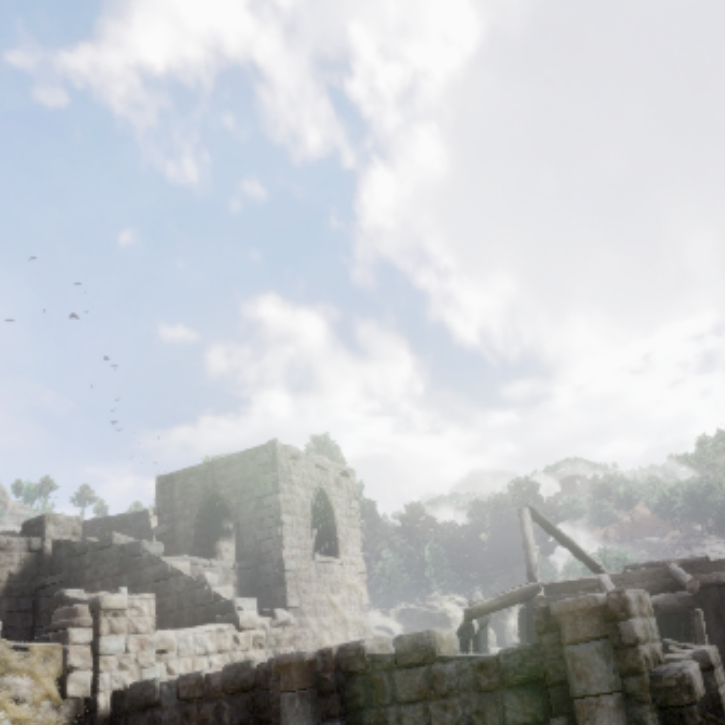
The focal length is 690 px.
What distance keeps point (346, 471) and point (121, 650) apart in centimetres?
1742

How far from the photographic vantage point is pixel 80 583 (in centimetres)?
2226

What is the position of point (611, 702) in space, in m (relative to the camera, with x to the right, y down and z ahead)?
(3.04, 4.15, 7.83)

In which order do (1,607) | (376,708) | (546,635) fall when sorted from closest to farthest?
1. (546,635)
2. (376,708)
3. (1,607)

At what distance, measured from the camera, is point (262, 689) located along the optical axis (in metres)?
11.3

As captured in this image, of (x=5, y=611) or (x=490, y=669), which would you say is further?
(x=5, y=611)

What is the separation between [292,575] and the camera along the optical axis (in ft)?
83.6

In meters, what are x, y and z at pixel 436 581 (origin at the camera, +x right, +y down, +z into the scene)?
(8.44, 24.11, 73.26)

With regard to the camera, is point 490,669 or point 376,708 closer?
point 490,669

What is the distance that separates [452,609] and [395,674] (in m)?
36.8

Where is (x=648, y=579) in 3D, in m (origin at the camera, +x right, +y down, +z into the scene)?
(9.41, 7.16, 21.19)

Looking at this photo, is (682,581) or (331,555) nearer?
(682,581)

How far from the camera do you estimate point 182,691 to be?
12.2 metres

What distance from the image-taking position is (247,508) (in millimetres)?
26946

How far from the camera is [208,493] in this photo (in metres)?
28.1

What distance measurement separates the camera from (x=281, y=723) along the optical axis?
10456 mm

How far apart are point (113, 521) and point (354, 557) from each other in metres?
12.1

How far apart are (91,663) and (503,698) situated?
826 cm

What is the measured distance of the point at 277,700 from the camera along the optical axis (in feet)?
35.5

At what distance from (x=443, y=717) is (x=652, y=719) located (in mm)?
2993

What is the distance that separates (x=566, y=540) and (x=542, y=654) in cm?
2018

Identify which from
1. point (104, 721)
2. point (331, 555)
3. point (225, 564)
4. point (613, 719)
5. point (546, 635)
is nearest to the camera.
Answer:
point (613, 719)

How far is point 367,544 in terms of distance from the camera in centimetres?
6857
